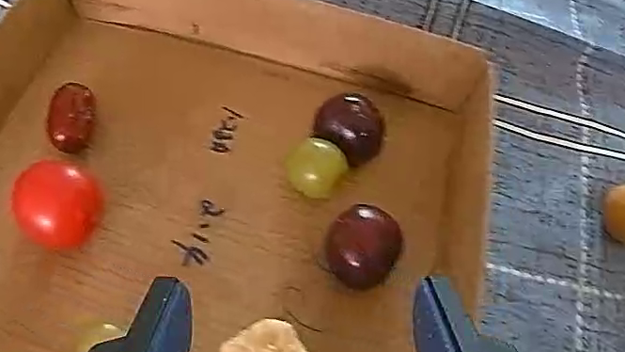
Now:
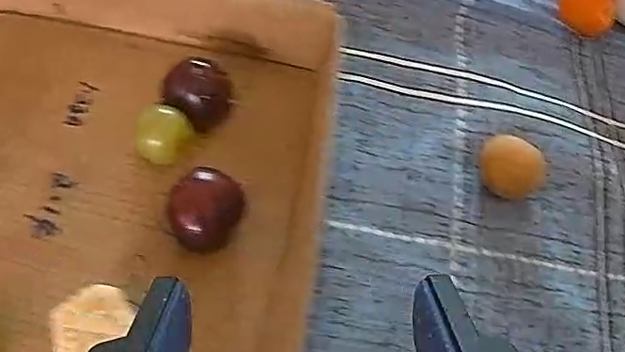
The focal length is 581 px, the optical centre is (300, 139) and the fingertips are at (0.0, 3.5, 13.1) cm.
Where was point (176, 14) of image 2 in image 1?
[320, 45]
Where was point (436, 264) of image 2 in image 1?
[564, 304]
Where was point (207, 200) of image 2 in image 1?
[371, 238]
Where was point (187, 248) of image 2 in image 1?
[346, 284]
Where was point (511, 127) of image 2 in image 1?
out of view
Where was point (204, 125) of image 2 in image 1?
[356, 161]
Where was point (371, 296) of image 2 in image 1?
[509, 333]
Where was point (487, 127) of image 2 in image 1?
[608, 174]
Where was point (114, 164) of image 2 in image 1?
[262, 194]
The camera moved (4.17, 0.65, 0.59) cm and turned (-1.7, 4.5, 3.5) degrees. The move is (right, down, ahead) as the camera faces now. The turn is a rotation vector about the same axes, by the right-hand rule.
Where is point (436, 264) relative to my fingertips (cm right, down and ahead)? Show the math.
Match in image 1: (564, 304)
Lens distortion: too large to triangulate
Estimated depth ~ 21.4 cm
Right of the camera ~ 5.2 cm
Down from the camera ~ 4.8 cm
From the fingertips = (right, down, depth) - fingertips = (5.2, 4.8, 21.4) - (0.0, 3.5, 13.1) = (5.2, 1.3, 8.3) cm
Between the fingers? no
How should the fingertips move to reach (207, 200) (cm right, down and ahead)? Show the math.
Match in image 1: (371, 238)
Lens distortion: small
Corrected for the turn = (371, 238) rotated by (1.7, -4.5, -3.5) degrees = (330, 217)
Parallax in x = 330 - 207 = 123 px
Pixels from centre = 330 - 300 = 30 px
Depth = (focal length * move right - pixels from centre * move ahead) / parallax = (581 * 4.17 - 30 * 0.59) / 123 = (2422.77 - 17.7) / 123 = 2405.07 / 123 = 19.6 cm
Right of the camera = (x - centre x) * depth / focal length = (207 - 300) * 19.6 / 581 = -3.1 cm
Down from the camera = (y - centre y) * depth / focal length = (200 - 139) * 19.6 / 581 = 2.1 cm
From the fingertips = (right, down, depth) - fingertips = (-3.1, 2.1, 19.6) - (0.0, 3.5, 13.1) = (-3.1, -1.4, 6.5) cm
Between the fingers? no
